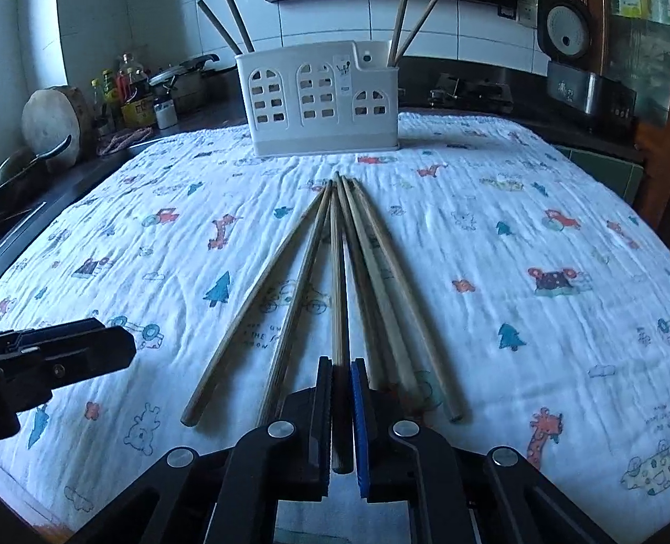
Operator: Which of these is closer to the viewer: the spot at (x=416, y=344) or the spot at (x=577, y=139)?
Robot: The spot at (x=416, y=344)
Operator: is the spot at (x=173, y=213) more distant from the lens than the spot at (x=346, y=157)
True or false?
Robot: False
Operator: Determine whether the spot at (x=117, y=142) is positioned farther from the camera than the spot at (x=289, y=379). True or false?
Robot: True
Operator: Tell me how far into the scene the spot at (x=453, y=317) sits, measured from the camera.
Robot: 16.5 cm
Operator: I want to know how far the spot at (x=416, y=344) is from the spot at (x=346, y=157).
Robot: 27.9 cm
